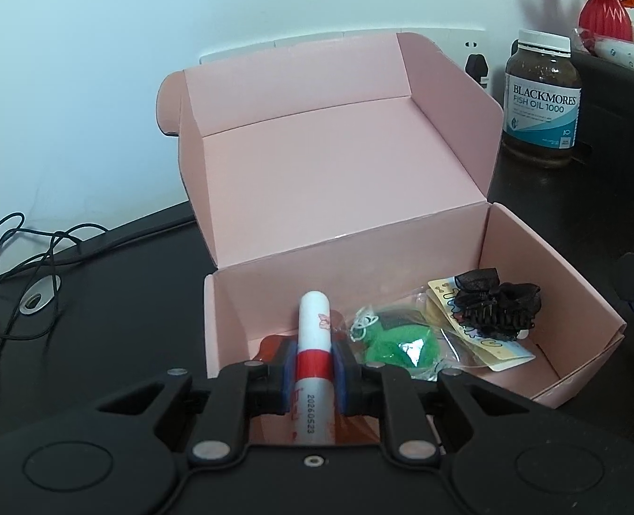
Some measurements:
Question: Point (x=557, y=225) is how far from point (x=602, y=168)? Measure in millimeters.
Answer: 192

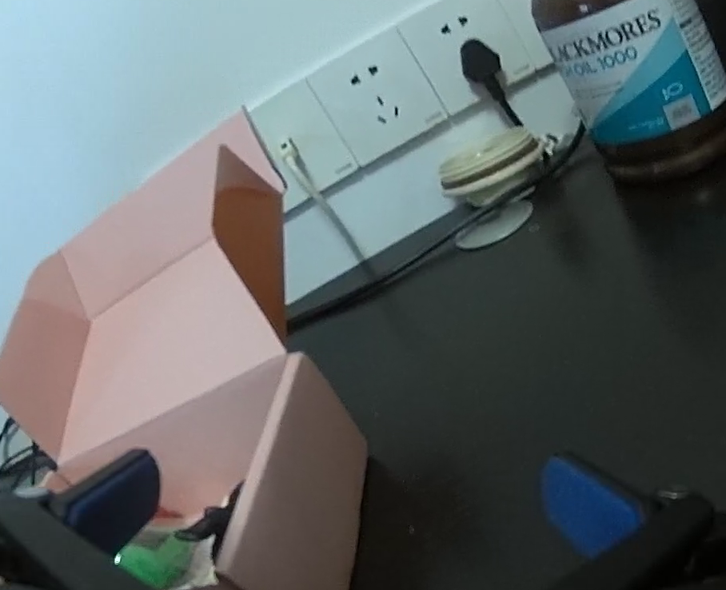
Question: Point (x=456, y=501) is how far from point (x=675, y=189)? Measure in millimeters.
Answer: 218

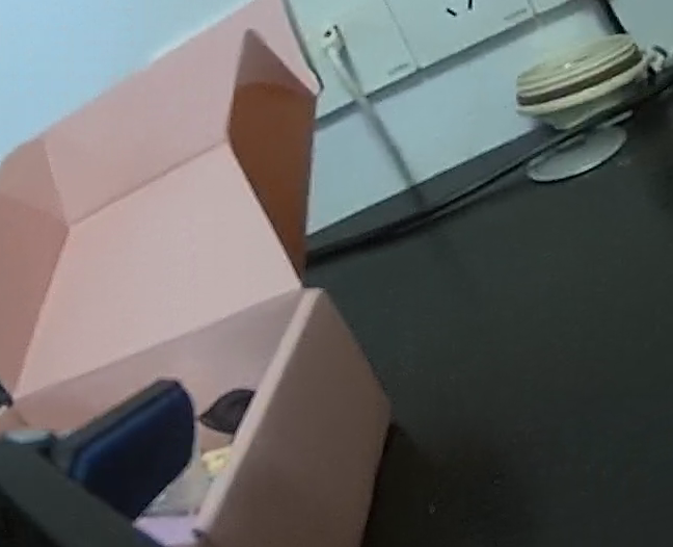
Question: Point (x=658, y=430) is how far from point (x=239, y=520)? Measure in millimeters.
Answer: 116

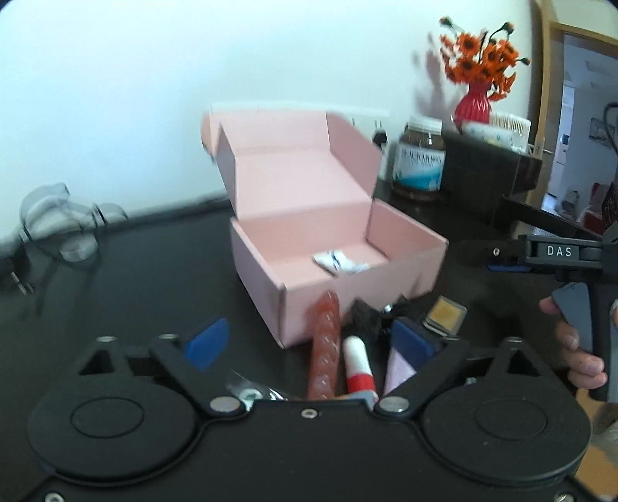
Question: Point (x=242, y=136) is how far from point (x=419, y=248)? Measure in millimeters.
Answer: 246

